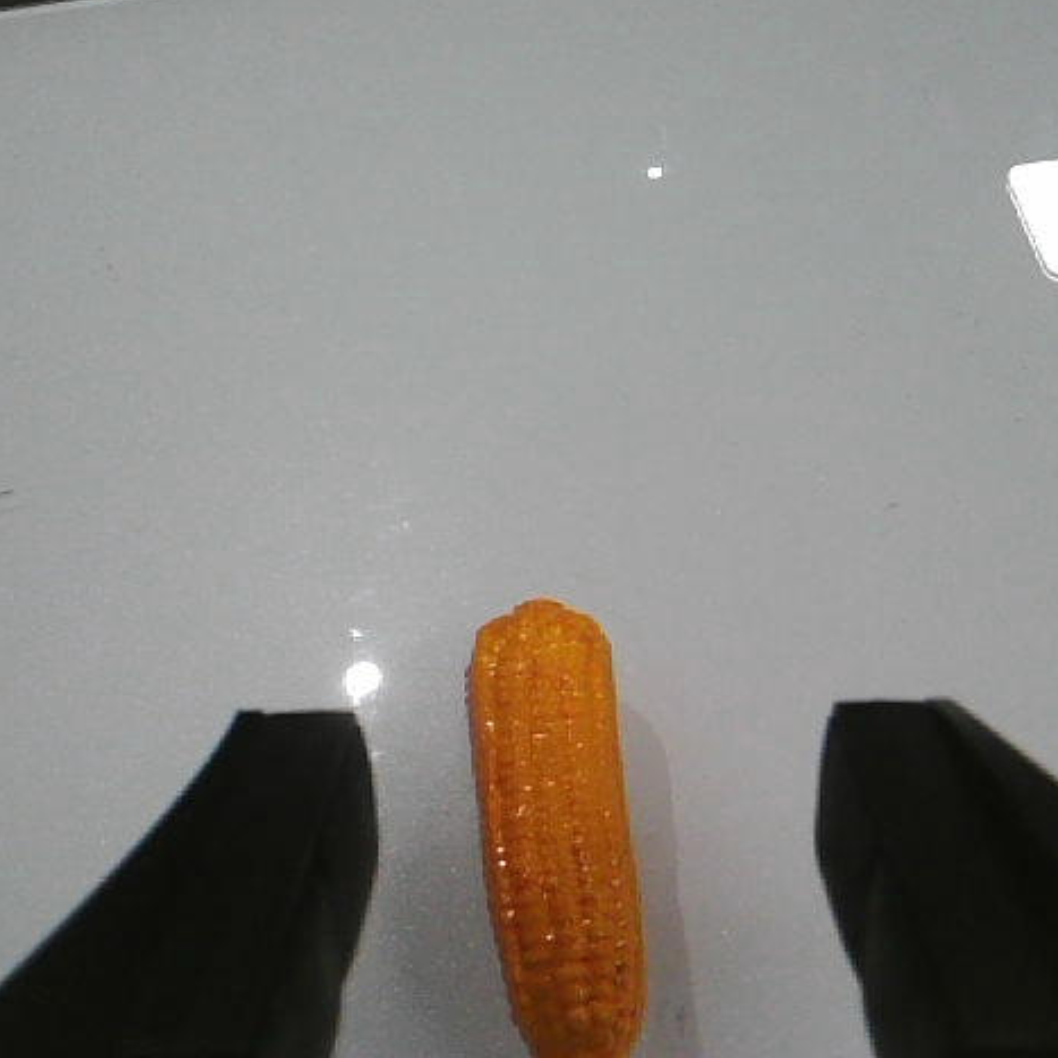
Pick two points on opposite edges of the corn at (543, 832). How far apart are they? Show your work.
Actual size ≈ 3.9 cm
Edges: (483, 839), (625, 824)
Size in the image = √((625 - 483)² + (839 - 824)²) = 143 px
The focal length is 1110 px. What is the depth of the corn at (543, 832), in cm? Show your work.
Distance from the camera = focal length · actual size / size in the image = 1110 · 3.9 / 143 = 30.3 cm
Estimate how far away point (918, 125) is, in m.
0.532
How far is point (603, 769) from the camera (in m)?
0.316
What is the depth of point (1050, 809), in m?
0.091
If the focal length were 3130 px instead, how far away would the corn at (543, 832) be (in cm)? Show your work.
Distance from the camera = focal length · actual size / size in the image = 3130 · 3.9 / 143 = 85.4 cm
